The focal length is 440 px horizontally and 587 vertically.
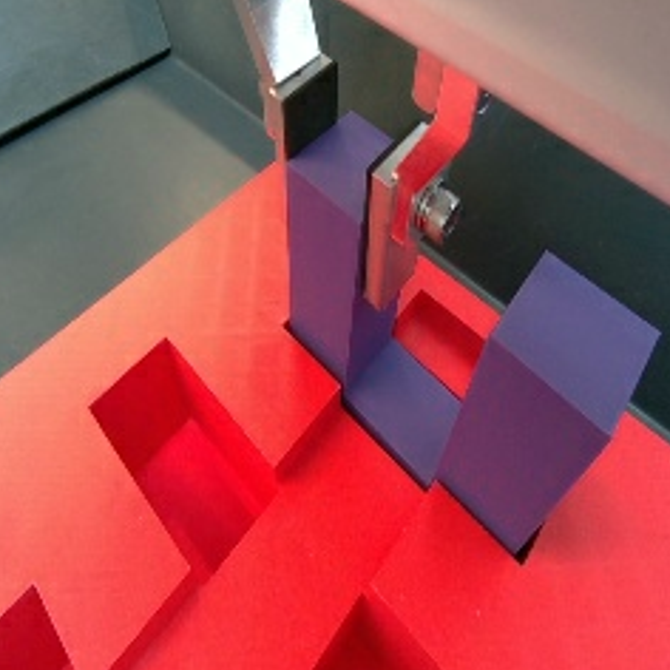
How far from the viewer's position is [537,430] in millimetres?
110

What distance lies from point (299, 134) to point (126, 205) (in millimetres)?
200

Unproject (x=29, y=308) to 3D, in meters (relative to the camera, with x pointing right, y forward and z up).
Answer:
(-0.172, 0.243, 0.011)

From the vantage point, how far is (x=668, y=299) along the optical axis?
205mm

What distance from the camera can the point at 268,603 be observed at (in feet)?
0.442

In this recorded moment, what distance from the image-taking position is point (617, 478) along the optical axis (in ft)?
0.486

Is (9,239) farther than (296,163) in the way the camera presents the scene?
Yes

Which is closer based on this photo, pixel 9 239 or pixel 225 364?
pixel 225 364

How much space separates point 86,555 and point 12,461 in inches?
1.56

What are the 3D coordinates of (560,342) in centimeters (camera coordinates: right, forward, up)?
(5.4, 10.7, -0.1)

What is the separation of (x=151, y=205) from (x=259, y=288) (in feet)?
0.476

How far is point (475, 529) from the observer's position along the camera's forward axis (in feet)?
0.454

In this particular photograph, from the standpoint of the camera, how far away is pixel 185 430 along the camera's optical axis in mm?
201

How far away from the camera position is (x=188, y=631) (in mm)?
130

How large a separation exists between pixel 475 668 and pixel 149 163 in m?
0.300

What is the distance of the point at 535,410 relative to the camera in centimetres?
10.7

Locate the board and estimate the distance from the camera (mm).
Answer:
(251, 566), 140 mm
